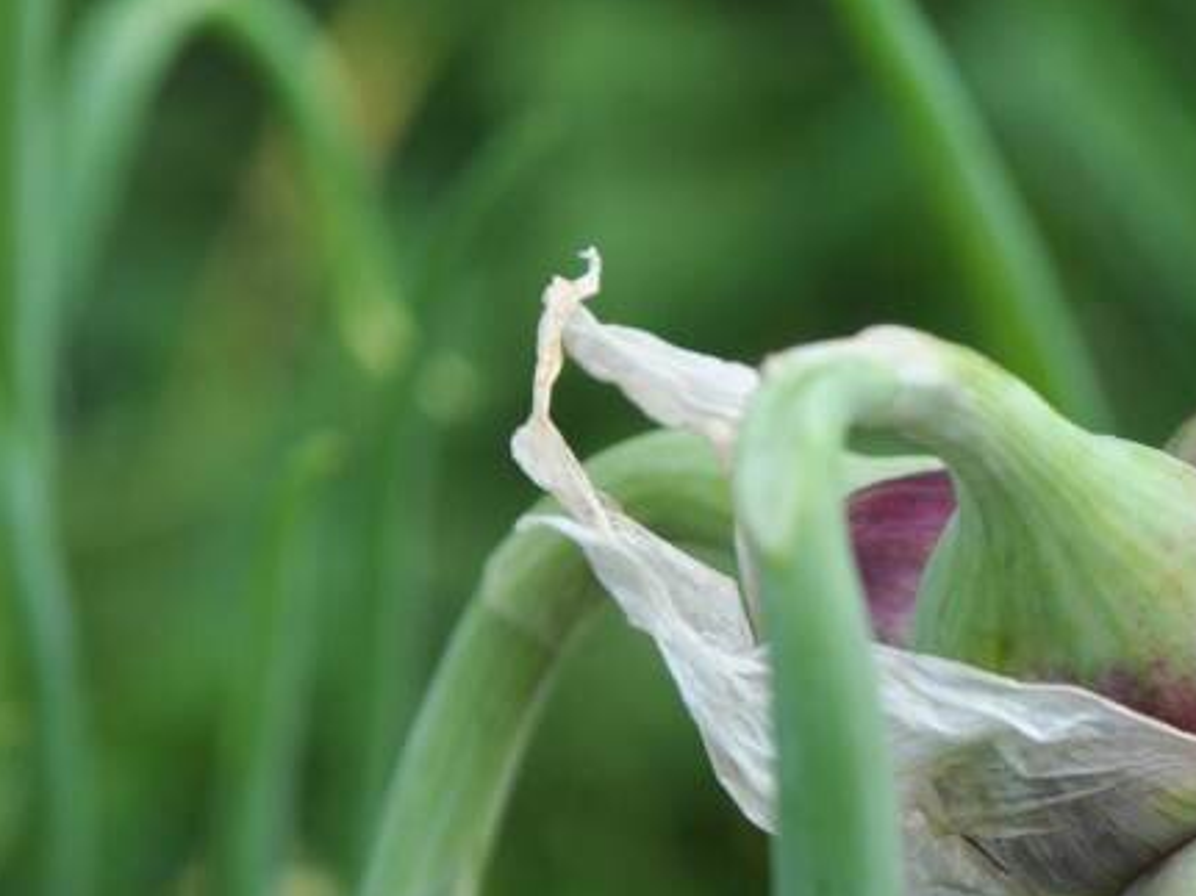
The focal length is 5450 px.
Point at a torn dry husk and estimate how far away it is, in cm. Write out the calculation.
Position in the image: (953, 730)
Endpoints: (520, 428), (1128, 883)
Size in pixels = √((1128 − 520)² + (883 − 428)²) = 759 px
Physical size ≈ 3.1 cm
Distance = focal length × physical size ÷ size in pixels = 5450 × 3.1 ÷ 759 = 22.3 cm
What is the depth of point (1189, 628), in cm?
21.9
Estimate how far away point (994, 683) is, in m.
0.216
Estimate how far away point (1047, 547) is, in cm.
21.6
